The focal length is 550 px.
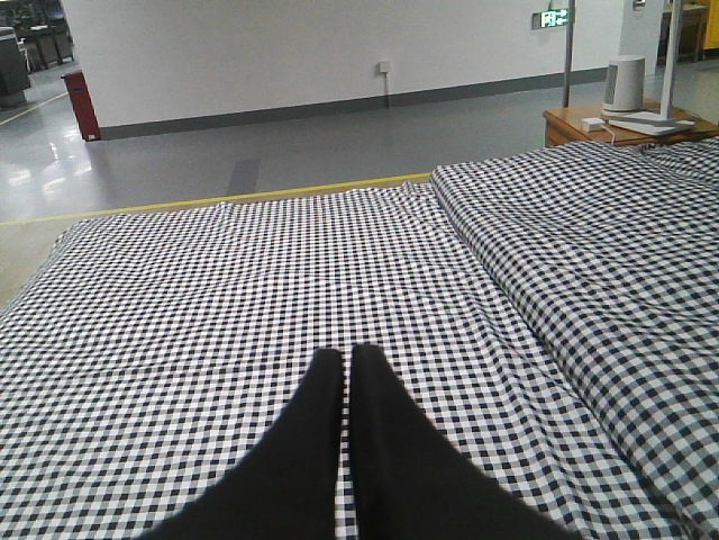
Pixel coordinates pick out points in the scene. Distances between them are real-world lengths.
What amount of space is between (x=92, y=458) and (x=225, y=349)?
0.828 ft

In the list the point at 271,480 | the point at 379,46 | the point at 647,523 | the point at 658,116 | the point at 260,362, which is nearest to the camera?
the point at 271,480

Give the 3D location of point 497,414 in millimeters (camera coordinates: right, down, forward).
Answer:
(195, 217, 720)

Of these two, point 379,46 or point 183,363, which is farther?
point 379,46

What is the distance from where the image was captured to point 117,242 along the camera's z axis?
1.385 metres

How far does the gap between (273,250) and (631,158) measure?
0.846m

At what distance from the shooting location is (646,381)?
63.8 cm

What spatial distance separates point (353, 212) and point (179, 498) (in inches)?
33.53

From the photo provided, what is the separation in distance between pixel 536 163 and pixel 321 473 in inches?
54.07

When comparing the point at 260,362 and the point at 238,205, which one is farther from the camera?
the point at 238,205

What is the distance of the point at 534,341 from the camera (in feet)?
2.749

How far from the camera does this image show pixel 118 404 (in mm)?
825

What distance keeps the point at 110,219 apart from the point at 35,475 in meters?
0.927

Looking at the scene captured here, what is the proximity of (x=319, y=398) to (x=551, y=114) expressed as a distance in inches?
85.32

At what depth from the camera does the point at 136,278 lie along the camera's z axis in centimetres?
119.3

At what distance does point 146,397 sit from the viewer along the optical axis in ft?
2.728

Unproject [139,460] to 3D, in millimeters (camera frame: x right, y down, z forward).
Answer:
(-264, 275, 720)

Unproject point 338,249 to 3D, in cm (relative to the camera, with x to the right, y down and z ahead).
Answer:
(-1.6, 0.6, 121.0)

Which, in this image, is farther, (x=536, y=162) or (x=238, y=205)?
(x=238, y=205)

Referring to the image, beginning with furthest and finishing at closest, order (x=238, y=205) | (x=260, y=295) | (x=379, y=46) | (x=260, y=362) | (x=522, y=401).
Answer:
(x=379, y=46) > (x=238, y=205) > (x=260, y=295) > (x=260, y=362) > (x=522, y=401)

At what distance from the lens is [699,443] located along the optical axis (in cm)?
55.1

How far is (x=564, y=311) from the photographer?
79.9cm

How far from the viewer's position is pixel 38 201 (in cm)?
343.6
